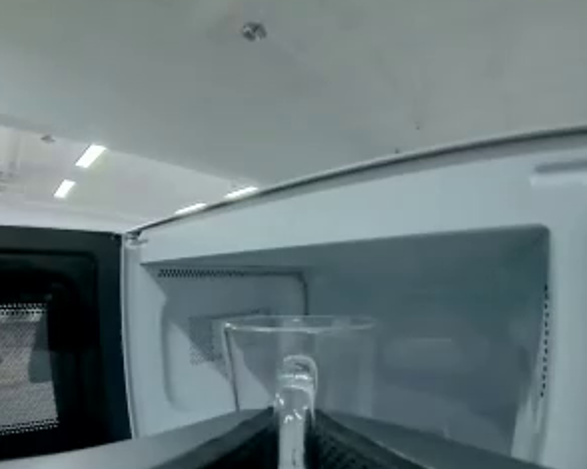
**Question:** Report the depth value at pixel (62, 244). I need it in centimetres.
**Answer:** 22.4 centimetres.

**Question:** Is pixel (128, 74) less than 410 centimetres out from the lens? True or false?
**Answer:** True.

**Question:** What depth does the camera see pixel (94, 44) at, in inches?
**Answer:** 84.2 inches.

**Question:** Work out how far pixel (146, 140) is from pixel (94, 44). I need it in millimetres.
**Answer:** 983 millimetres.

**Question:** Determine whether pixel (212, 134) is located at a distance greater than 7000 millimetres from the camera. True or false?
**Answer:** False.

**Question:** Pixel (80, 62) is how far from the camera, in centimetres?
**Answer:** 210.6 centimetres.

